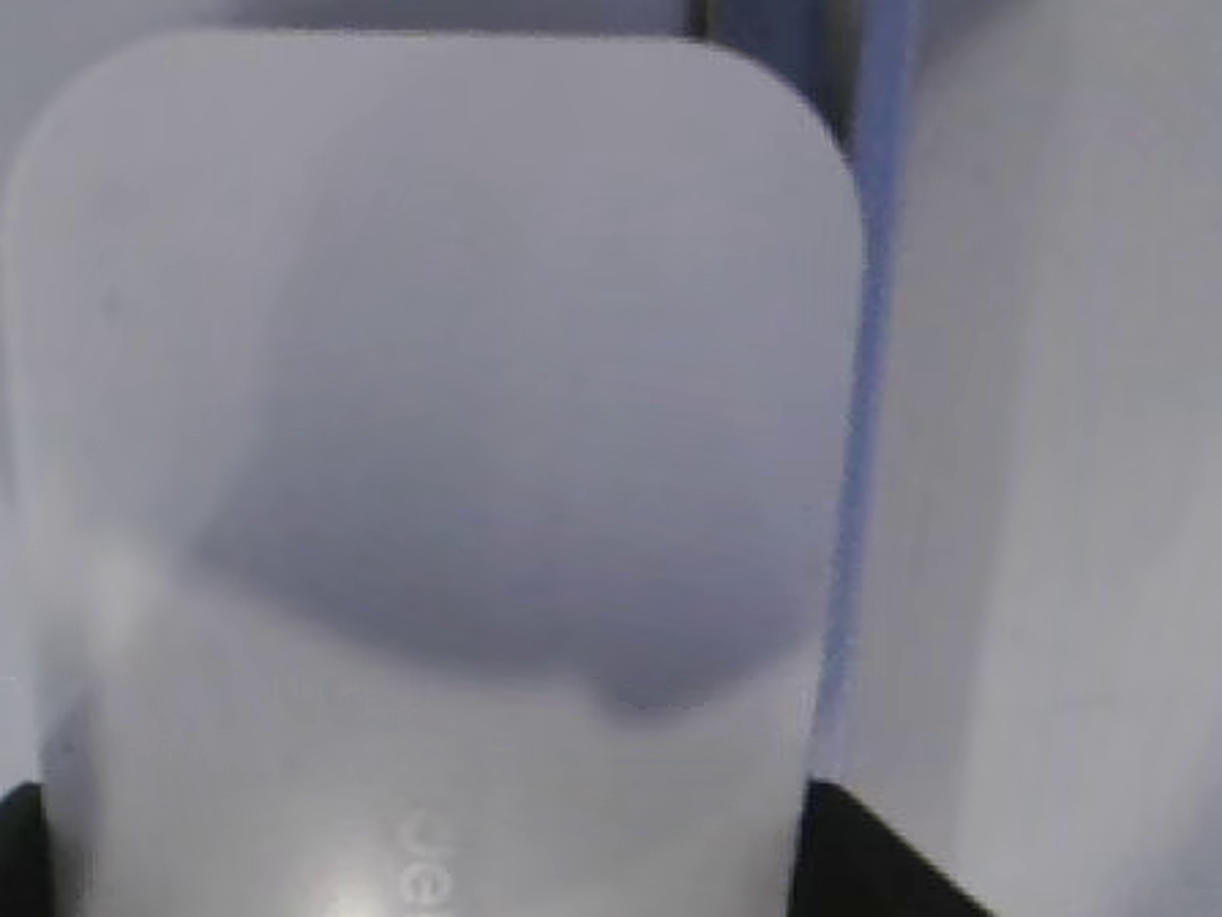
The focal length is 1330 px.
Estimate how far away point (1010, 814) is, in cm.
20.5
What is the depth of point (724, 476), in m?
0.100
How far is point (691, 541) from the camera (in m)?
0.101
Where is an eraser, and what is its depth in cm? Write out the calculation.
Pixel: (426, 525)
Edges: (39, 659), (816, 659)
Apparent size = 816 - 39 = 777 px
Physical size ≈ 6.0 cm
Depth = focal length * physical size / apparent size = 1330 * 6.0 / 777 = 10.3 cm
